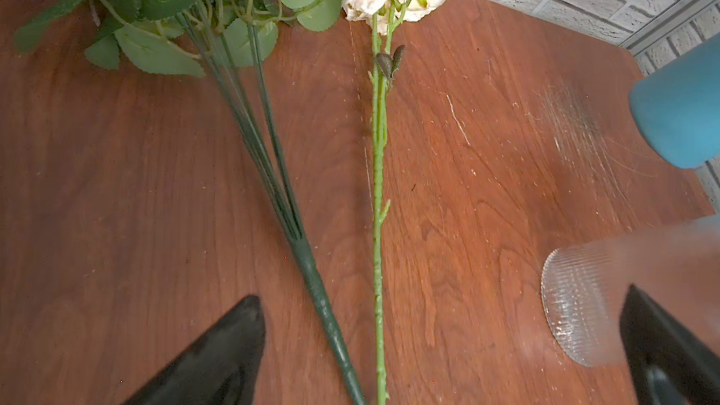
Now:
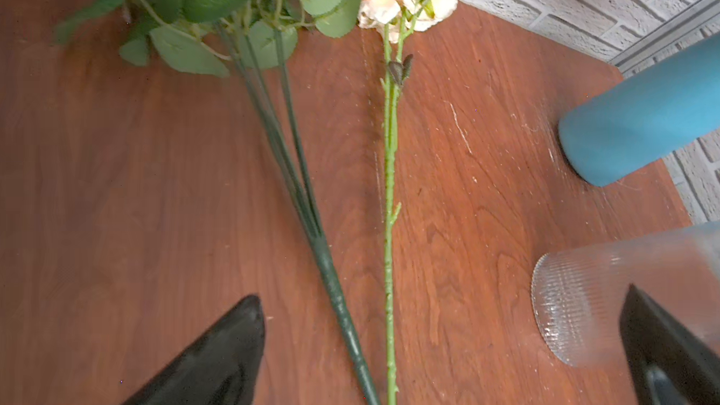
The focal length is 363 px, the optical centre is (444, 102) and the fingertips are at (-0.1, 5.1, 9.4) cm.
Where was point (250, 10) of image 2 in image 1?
[222, 7]
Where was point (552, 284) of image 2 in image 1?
[563, 281]
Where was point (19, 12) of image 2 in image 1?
out of view
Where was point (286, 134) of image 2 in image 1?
[262, 132]
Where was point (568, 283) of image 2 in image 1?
[581, 279]
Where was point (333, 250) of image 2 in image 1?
[318, 252]
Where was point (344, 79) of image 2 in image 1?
[331, 74]
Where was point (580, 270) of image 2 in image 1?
[593, 265]
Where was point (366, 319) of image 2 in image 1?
[355, 322]
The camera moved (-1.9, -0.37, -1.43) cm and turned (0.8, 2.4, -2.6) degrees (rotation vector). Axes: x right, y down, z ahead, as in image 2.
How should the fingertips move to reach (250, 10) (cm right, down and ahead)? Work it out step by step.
Same point in image 1: (222, 7)
Lens distortion: small
With the camera's turn undone = (222, 7) rotated by (-0.8, -2.4, 2.6) degrees = (206, -1)
Disparity in x = 206 - 250 = -44 px
Pixels from centre = 206 - 444 = -238 px
Depth = (focal length × move right - pixels from centre × move ahead) / disparity = (363 × (-1.9) - (-238) × (-1.43)) / (-44) = (-689.7 - 340.34) / (-44) = -1030.04 / (-44) = 23.4 cm
Right of the camera ≈ -12.6 cm
Down from the camera ≈ -5.6 cm
From the fingertips = (right, down, depth) - fingertips = (-12.6, -5.6, 23.4) - (-0.1, 5.1, 9.4) = (-12.5, -10.7, 14.0) cm
If I closed now, would that point be between the fingertips? no
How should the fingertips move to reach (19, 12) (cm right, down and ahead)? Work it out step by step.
Same point in image 1: out of view, so can't triangulate
Depth by eye ≈ 19.4 cm
Right of the camera ≈ -22.8 cm
Down from the camera ≈ -4.6 cm
From the fingertips = (right, down, depth) - fingertips = (-22.8, -4.6, 19.4) - (-0.1, 5.1, 9.4) = (-22.7, -9.7, 10.0) cm
If I closed now, would that point be between the fingertips? no
